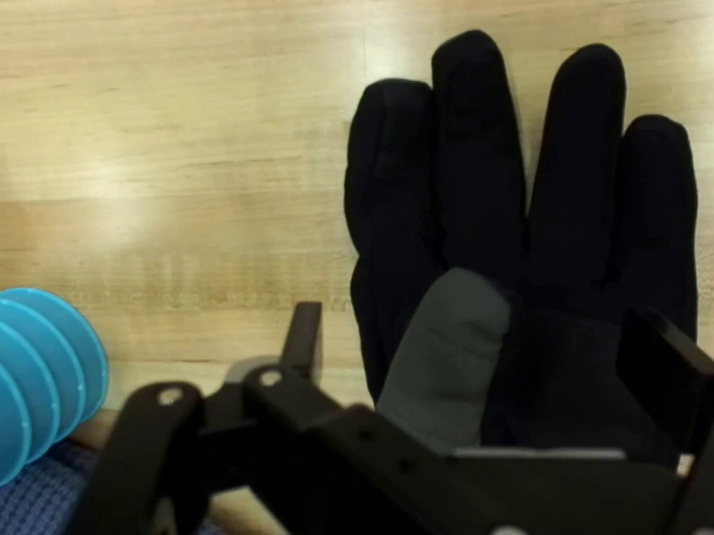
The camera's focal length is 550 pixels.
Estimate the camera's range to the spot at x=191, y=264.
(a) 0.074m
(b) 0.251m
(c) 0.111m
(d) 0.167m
(b) 0.251m
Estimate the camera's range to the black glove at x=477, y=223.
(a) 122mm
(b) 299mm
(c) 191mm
(c) 191mm
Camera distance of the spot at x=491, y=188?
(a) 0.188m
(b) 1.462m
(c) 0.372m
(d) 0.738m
(a) 0.188m
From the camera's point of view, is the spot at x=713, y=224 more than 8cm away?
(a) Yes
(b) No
(a) Yes
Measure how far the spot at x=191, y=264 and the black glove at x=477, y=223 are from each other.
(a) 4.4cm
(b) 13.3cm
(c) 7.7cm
(b) 13.3cm
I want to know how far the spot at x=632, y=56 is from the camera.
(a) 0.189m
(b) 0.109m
(a) 0.189m
